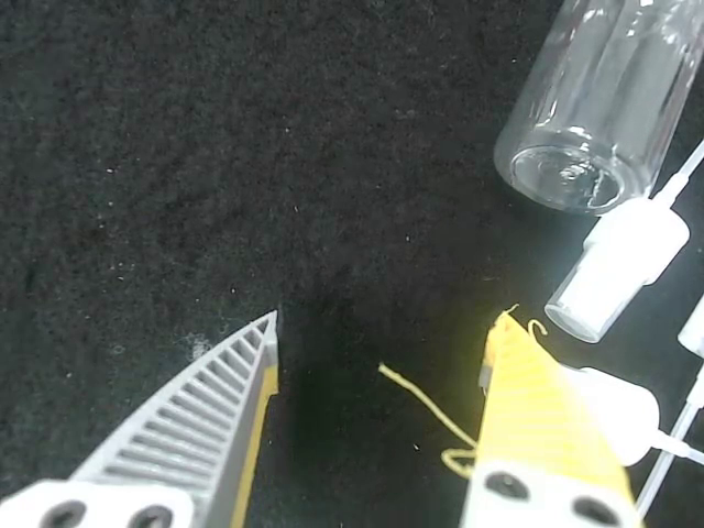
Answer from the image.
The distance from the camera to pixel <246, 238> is 15cm.
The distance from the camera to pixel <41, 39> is 15cm.
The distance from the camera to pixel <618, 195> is 13cm.
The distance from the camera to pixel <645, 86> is 13cm.
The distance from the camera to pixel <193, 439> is 9cm.
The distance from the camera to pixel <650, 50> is 13cm.
